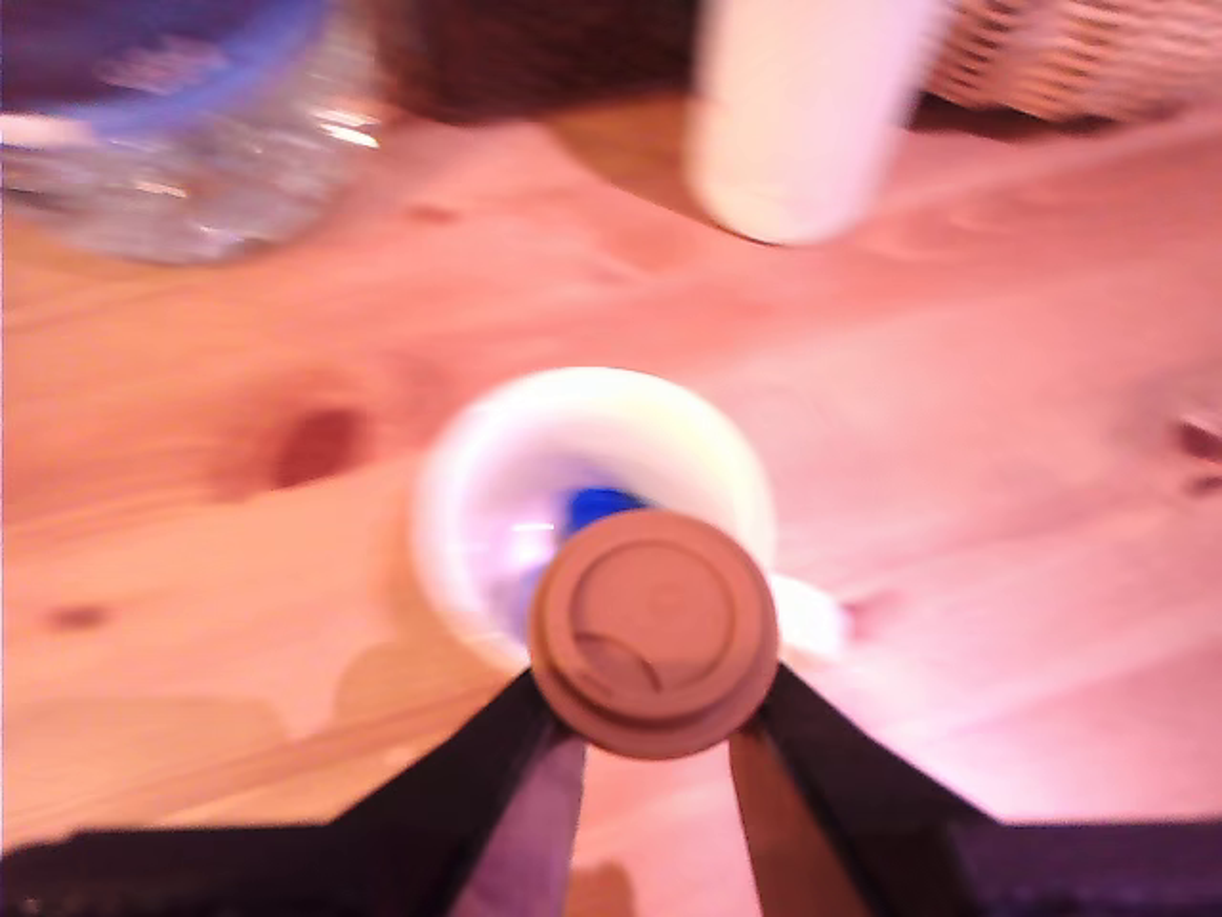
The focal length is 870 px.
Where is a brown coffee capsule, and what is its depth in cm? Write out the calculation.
Pixel: (655, 640)
Endpoints: (529, 634), (778, 634)
Size in pixels = 778 − 529 = 249 px
Real size ≈ 2.7 cm
Depth = focal length × real size ÷ size in pixels = 870 × 2.7 ÷ 249 = 9.4 cm
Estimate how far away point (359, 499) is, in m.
0.306
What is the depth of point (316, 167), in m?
0.329
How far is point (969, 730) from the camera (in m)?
0.277
